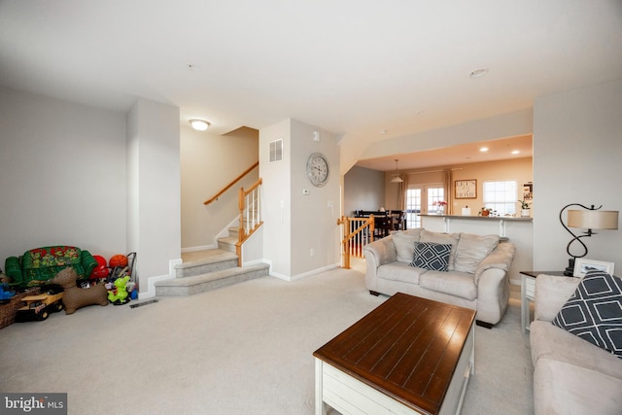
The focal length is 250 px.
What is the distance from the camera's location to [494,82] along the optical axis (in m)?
2.86

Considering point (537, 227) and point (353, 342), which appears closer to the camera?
point (353, 342)

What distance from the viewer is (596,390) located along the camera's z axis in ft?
3.83

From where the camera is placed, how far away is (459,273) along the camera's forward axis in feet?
10.0

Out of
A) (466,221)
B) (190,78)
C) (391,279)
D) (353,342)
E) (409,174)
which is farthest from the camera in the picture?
(409,174)

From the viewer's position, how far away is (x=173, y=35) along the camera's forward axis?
208 cm

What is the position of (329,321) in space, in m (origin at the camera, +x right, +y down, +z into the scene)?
(0.21, 1.25, 2.72)

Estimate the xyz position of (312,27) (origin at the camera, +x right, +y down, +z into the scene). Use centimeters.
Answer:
(1, -145, 199)

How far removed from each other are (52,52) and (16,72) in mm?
853

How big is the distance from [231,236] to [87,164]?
2642mm

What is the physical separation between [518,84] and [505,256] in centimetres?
201

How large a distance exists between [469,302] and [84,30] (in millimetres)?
4422

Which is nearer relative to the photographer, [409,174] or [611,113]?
[611,113]

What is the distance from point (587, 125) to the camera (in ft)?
9.98

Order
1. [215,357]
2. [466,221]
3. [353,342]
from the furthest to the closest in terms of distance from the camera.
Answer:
[466,221] → [215,357] → [353,342]

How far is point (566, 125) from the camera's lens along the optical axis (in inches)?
125

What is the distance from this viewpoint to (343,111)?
149 inches

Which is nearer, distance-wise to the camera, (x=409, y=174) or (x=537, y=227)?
(x=537, y=227)

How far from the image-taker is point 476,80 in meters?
2.82

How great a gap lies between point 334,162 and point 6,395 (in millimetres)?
4741

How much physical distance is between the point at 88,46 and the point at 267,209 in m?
3.00

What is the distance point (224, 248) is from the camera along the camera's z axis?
4945 mm

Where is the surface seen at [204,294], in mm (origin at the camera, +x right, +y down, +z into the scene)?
(-1500, 1233, 3494)
